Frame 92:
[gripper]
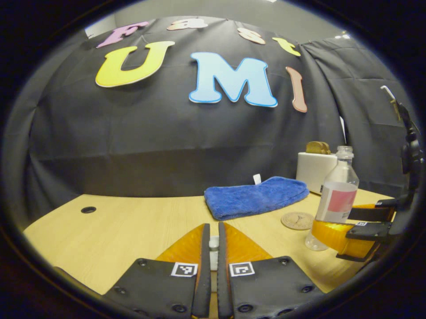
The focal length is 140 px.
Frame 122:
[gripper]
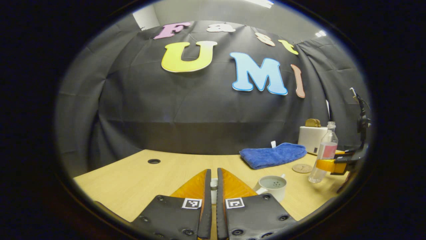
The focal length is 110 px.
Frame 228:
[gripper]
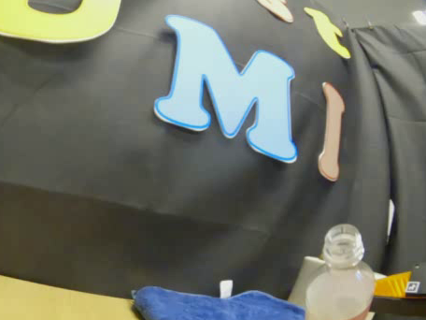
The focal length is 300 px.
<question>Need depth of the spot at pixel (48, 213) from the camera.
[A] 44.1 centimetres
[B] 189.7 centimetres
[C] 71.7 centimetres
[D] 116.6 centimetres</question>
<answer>[A] 44.1 centimetres</answer>
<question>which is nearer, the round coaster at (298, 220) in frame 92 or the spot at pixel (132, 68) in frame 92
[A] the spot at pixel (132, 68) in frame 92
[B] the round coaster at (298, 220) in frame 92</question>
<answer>[B] the round coaster at (298, 220) in frame 92</answer>
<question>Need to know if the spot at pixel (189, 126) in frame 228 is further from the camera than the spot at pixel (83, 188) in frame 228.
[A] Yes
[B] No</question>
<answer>[A] Yes</answer>
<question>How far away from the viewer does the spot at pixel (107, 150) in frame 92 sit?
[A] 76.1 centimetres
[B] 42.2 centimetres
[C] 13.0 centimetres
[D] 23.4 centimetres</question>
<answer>[B] 42.2 centimetres</answer>
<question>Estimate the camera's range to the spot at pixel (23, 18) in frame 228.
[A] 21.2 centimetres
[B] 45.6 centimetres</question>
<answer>[B] 45.6 centimetres</answer>
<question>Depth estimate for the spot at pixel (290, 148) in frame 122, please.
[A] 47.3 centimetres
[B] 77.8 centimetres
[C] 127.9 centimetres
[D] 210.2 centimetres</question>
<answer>[A] 47.3 centimetres</answer>
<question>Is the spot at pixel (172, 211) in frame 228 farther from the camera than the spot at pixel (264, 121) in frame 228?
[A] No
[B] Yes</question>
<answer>[A] No</answer>
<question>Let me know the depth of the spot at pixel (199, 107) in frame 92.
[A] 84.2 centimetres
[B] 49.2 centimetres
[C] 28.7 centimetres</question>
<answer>[B] 49.2 centimetres</answer>
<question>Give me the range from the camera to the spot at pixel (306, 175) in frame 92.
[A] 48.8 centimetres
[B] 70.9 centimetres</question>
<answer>[A] 48.8 centimetres</answer>
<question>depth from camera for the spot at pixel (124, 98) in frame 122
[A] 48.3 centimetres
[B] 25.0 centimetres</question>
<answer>[A] 48.3 centimetres</answer>
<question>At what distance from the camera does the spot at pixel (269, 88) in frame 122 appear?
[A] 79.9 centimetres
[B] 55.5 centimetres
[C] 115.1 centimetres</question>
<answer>[B] 55.5 centimetres</answer>
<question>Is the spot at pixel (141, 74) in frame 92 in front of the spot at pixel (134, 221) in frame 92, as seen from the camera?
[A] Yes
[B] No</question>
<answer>[B] No</answer>
